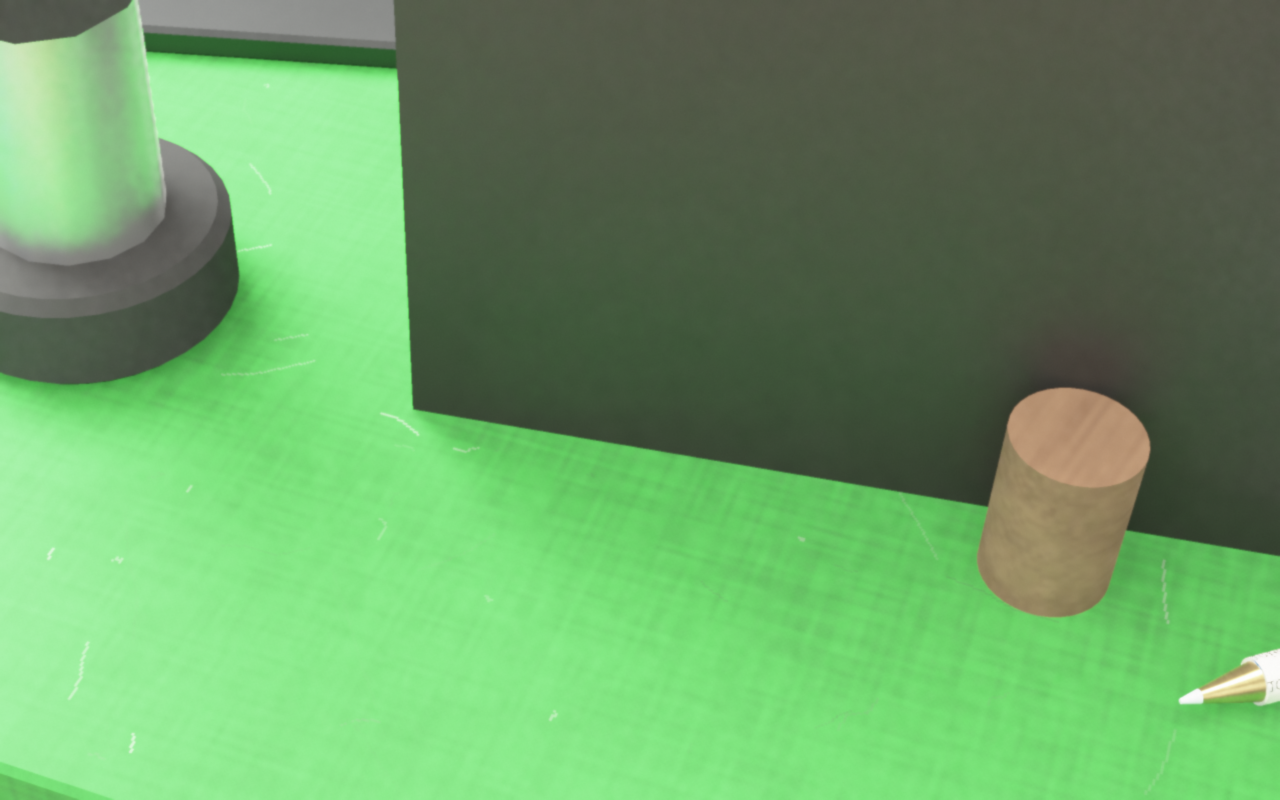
depth at the spot at (x=1056, y=415) - 22 in
camera-to-spot at (x=610, y=87) distance - 21 in
range to the cylinder @ (x=1061, y=501) - 21 in
direct distance the spot at (x=250, y=699)–the cylinder @ (x=1061, y=501) - 9 in
range to the spot at (x=457, y=294) - 23 in
the spot at (x=298, y=742) range from camera - 21 in
